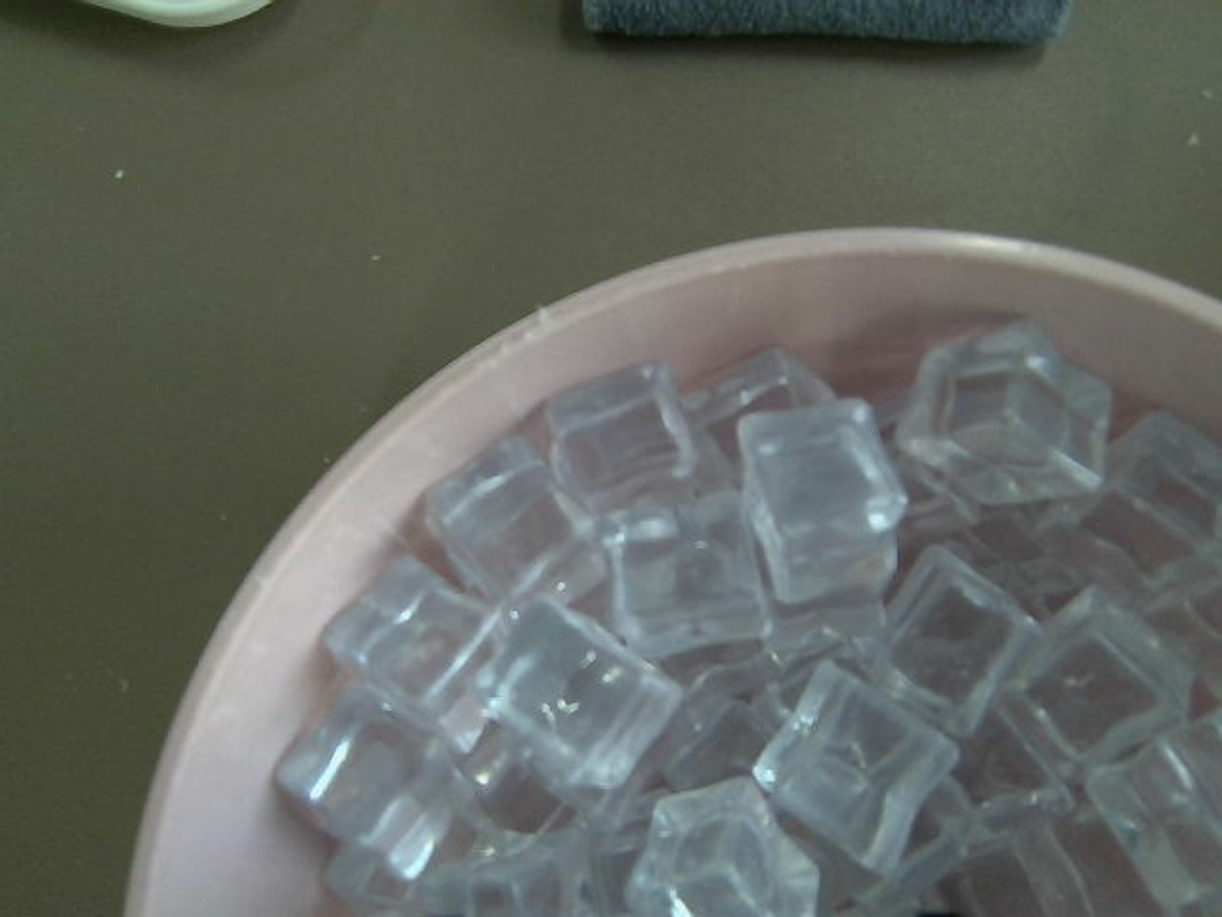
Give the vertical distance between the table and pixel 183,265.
0 mm
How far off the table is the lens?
219 mm
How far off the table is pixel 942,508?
68 mm
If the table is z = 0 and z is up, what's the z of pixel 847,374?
66 mm
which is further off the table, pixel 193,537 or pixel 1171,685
Pixel 1171,685
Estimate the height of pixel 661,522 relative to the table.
72 mm
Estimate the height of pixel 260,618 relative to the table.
96 mm
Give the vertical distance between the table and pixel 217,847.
87 mm
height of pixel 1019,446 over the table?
83 mm
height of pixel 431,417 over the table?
97 mm
